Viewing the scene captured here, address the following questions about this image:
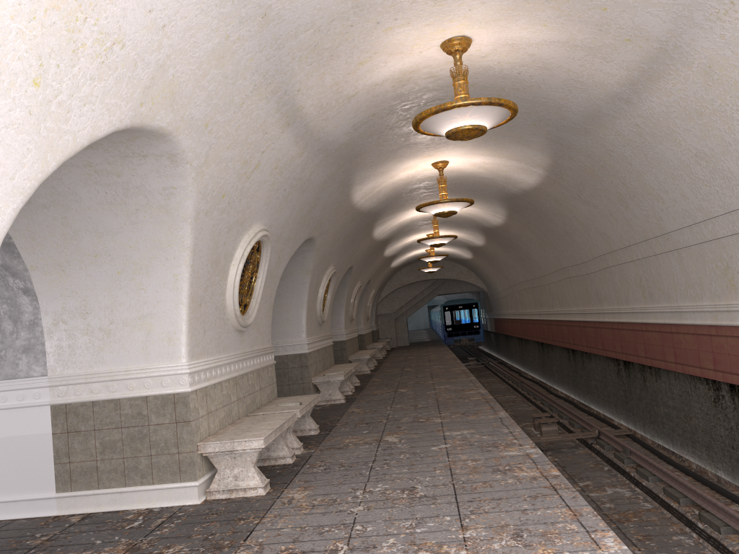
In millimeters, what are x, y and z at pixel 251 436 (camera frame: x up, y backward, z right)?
(-1443, -5802, -1070)

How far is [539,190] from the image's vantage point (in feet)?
37.7

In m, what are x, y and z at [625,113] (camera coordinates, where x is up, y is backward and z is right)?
(1.78, -6.95, 2.78)

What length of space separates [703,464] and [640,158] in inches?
169

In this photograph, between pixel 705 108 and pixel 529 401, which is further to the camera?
pixel 529 401

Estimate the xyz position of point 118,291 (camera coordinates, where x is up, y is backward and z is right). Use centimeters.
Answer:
(-13, -569, -223)

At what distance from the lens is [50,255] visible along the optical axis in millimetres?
5572

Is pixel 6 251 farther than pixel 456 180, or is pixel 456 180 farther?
pixel 456 180

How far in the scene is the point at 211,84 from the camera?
177 inches

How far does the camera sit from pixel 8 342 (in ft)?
19.1

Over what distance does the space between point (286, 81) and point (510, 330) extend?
21.2 m

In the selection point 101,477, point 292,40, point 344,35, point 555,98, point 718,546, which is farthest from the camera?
point 555,98

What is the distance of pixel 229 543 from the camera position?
4.43 m

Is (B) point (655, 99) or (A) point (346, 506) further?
(B) point (655, 99)

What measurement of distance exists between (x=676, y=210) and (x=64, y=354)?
6.94 metres

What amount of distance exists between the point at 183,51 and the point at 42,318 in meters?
3.11

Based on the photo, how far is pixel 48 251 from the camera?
5545 mm

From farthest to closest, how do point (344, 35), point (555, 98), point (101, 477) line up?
1. point (555, 98)
2. point (101, 477)
3. point (344, 35)

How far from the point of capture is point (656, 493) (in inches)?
313

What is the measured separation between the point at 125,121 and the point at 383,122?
4.55 metres

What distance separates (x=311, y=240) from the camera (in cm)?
1050

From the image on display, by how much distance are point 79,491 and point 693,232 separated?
23.4ft

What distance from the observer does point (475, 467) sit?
590 centimetres
